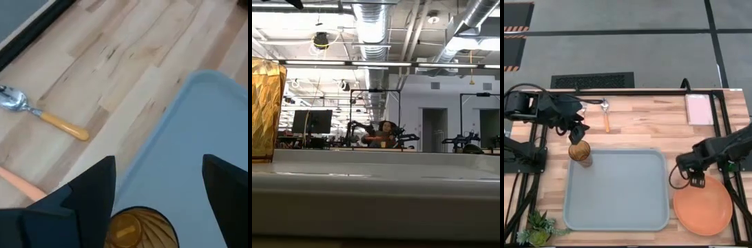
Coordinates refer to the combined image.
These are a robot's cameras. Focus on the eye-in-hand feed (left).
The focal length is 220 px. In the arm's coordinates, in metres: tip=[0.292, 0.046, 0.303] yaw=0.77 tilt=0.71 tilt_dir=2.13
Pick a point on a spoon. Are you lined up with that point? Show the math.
Spoon: pixel (40, 113)
Spot straight below the gripper: (113, 195)
Offset right in the image ≈ -0.144 m
Offset up in the image ≈ 0.146 m
Image right, in the arm's axes = (cos(yaw), sin(yaw)) = (cos(0.77), sin(0.77)) = (0.718, 0.696)
Image up, in the arm's axes = (-sin(yaw), cos(yaw)) = (-0.696, 0.718)
Move = offset right · image right + offset up · image up = -0.144 · (0.718, 0.696) + 0.146 · (-0.696, 0.718) = (-0.205, 0.005) m
New position = tip + move = (0.292, 0.046) + (-0.205, 0.005) = (0.087, 0.051) m
Length of the move = √((-0.205)² + 0.005²) = 0.205 m
Lined up (within 0.02 m)? 0.205 ≥ 0.02, so no
